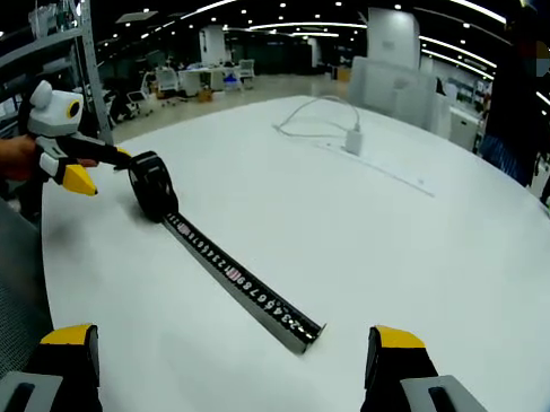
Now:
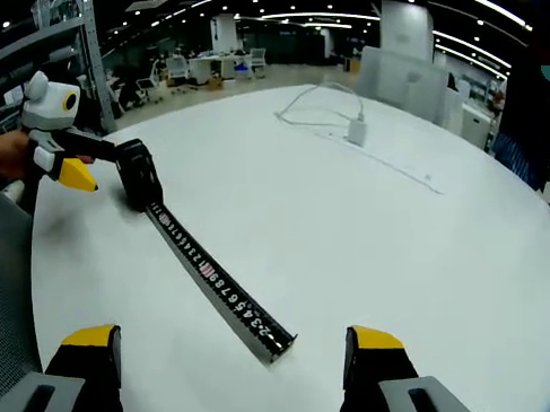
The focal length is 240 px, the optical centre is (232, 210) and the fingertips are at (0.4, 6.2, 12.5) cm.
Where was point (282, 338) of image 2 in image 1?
[311, 329]
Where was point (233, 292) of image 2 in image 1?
[261, 293]
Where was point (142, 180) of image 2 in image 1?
[159, 191]
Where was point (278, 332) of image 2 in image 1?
[307, 324]
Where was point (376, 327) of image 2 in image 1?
[398, 327]
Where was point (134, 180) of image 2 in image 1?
[148, 191]
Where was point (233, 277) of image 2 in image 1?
[259, 279]
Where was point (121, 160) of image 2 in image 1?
[136, 172]
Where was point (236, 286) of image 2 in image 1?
[264, 286]
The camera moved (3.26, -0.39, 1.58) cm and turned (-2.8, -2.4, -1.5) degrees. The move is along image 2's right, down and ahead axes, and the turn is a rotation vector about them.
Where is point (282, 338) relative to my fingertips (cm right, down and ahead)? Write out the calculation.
In image 1: (311, 329)
Lens distortion: too large to triangulate
Depth by eye ≈ 15.8 cm
Right of the camera ≈ 3.7 cm
Down from the camera ≈ 9.6 cm
From the fingertips = (right, down, depth) - fingertips = (3.7, 9.6, 15.8) - (0.4, 6.2, 12.5) = (3.3, 3.4, 3.3) cm
Would the fingertips close on that exact spot? no
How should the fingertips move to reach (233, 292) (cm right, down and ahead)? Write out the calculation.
In image 1: (261, 293)
Lens distortion: small
Corrected for the turn = (261, 293) rotated by (2.8, 2.4, 1.5) degrees = (269, 281)
Disparity in x = 269 - 233 = 36 px
Pixels from centre = 269 - 232 = 37 px
Depth = (focal length · move right - pixels from centre · move ahead) / disparity = (240 · 3.26 - 37 · 1.58) / 36 = (782.4 - 58.46) / 36 = 723.94 / 36 = 20.1 cm
Right of the camera ≈ 0.0 cm
Down from the camera ≈ 7.2 cm
From the fingertips = (right, down, depth) - fingertips = (0.0, 7.2, 20.1) - (0.4, 6.2, 12.5) = (-0.4, 1.0, 7.6) cm
Would the fingertips close on that exact spot? no
